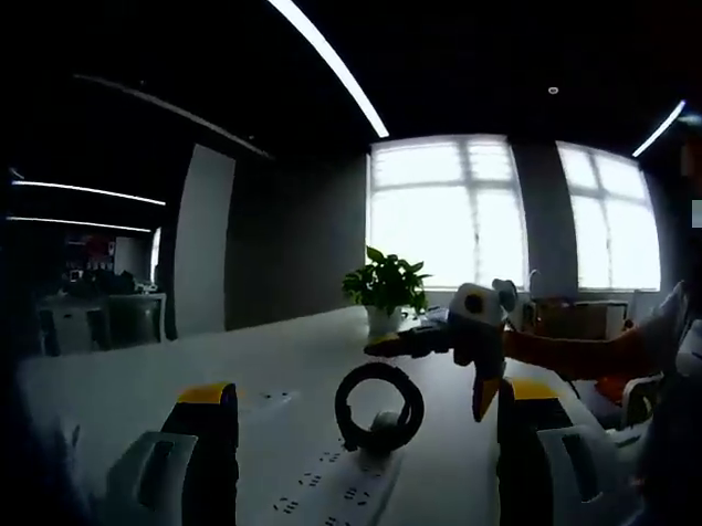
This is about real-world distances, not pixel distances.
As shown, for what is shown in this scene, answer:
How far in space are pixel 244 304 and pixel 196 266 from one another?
0.899m

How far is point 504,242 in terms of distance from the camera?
6.573ft

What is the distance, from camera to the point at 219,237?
2464 millimetres

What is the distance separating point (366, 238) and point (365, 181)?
0.653m

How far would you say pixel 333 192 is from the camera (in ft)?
8.624

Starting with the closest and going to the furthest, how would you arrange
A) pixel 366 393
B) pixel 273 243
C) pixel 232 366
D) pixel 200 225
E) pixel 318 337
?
pixel 366 393 < pixel 232 366 < pixel 318 337 < pixel 200 225 < pixel 273 243

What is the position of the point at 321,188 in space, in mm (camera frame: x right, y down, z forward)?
(-358, -888, 2681)

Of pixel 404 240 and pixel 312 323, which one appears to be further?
pixel 404 240

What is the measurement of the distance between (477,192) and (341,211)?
150.1 cm

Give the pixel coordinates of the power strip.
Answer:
(329, 485)

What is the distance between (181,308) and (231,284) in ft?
3.160

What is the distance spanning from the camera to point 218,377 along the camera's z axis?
1.406 ft

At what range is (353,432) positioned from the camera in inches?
7.69

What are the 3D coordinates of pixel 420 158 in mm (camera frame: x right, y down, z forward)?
(772, -1196, 2394)

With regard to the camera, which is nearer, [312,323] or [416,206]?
[312,323]

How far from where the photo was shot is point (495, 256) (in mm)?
2032

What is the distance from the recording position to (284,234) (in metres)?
2.761

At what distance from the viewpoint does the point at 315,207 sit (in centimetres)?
267.6
